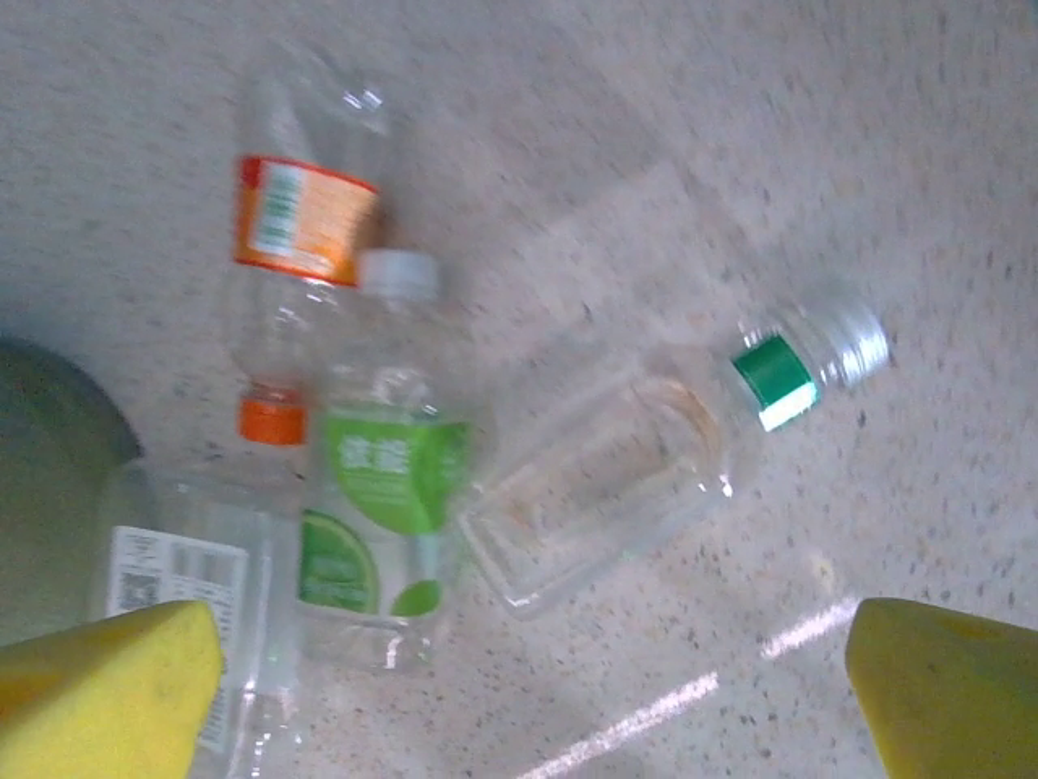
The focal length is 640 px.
Ignore everything else; how wide is the orange-red label located at (308, 218) (cm)?
Answer:
~5.2 cm
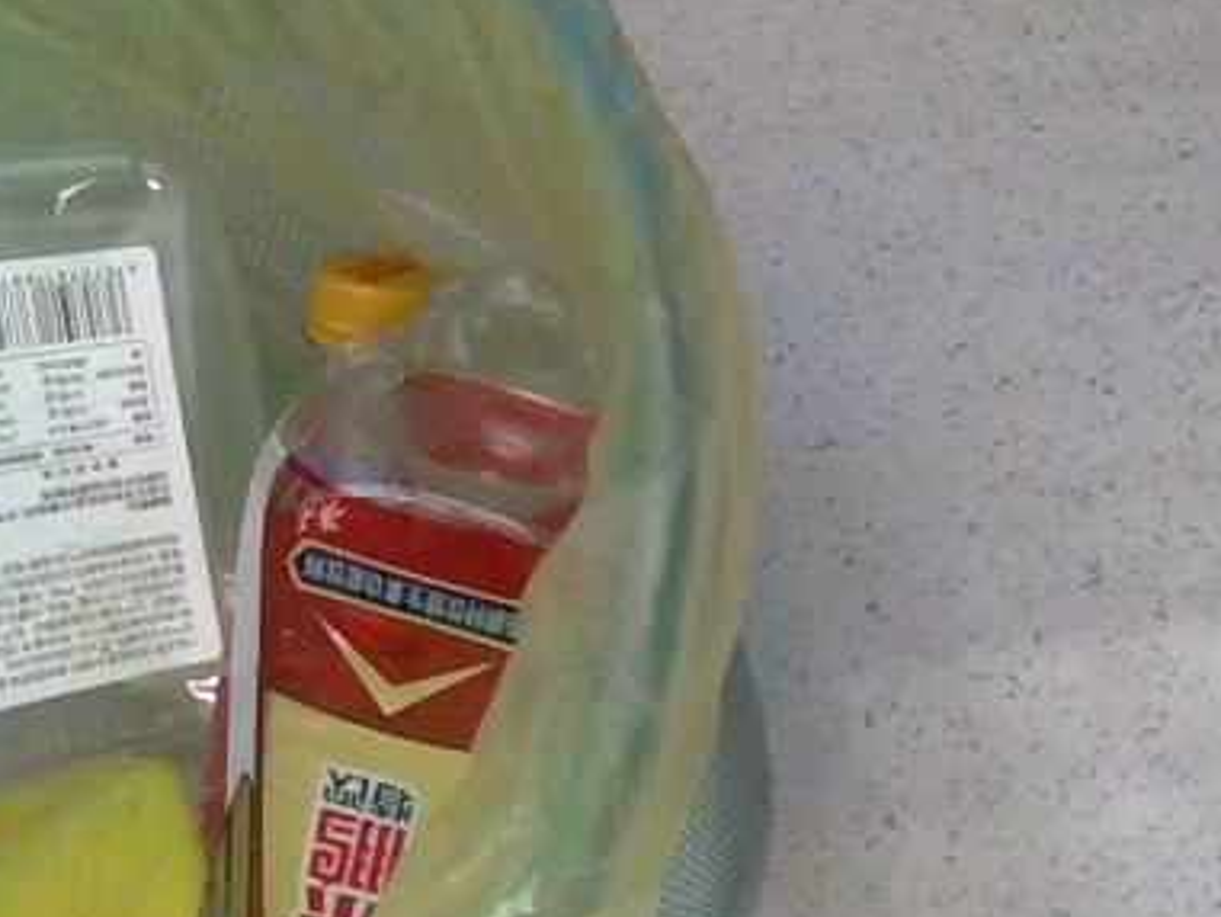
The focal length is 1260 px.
Ignore everything else; how wide is the orange cap located at (363, 293) (cm)?
Answer:
~2.7 cm
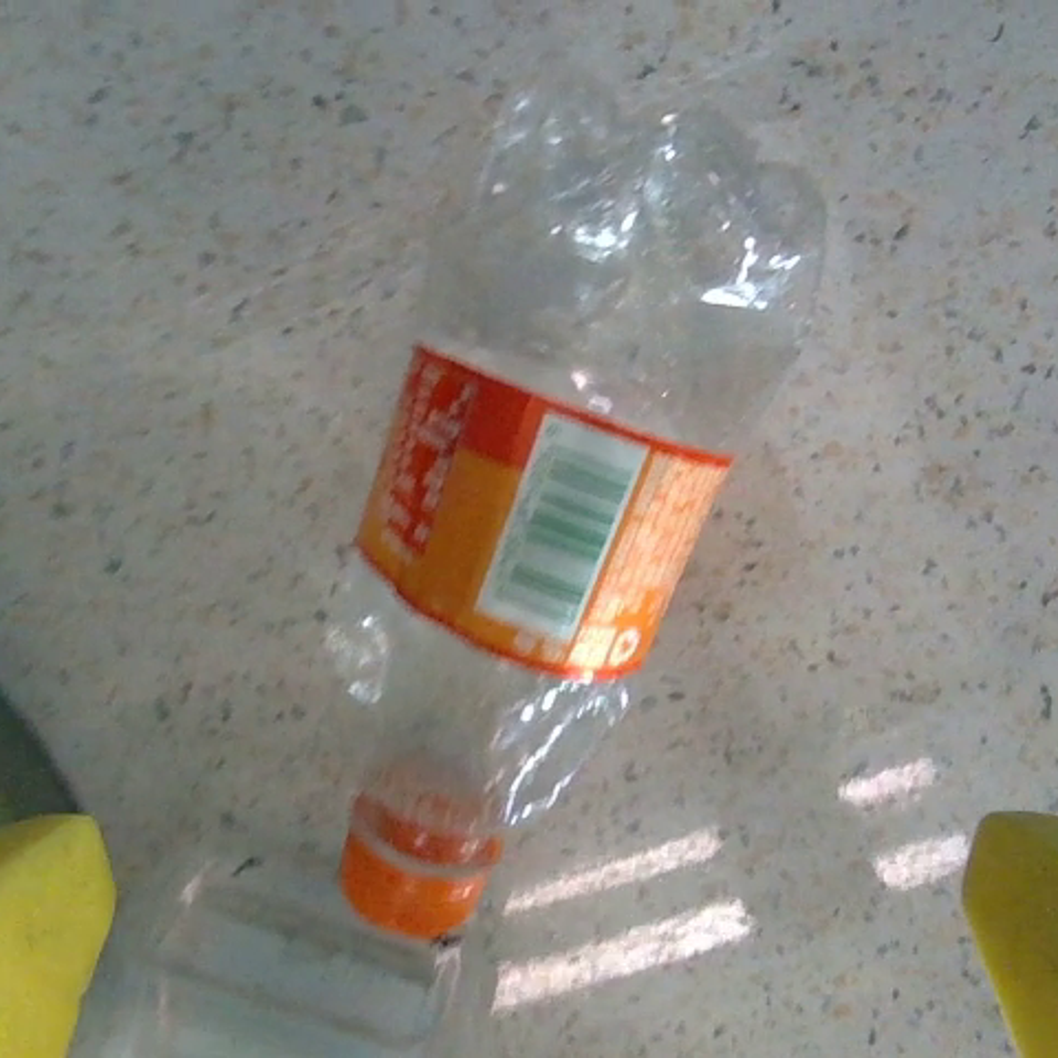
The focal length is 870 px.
Ignore everything else; how wide is the barcode label located at (585, 468) (cm)?
Answer:
~1.6 cm
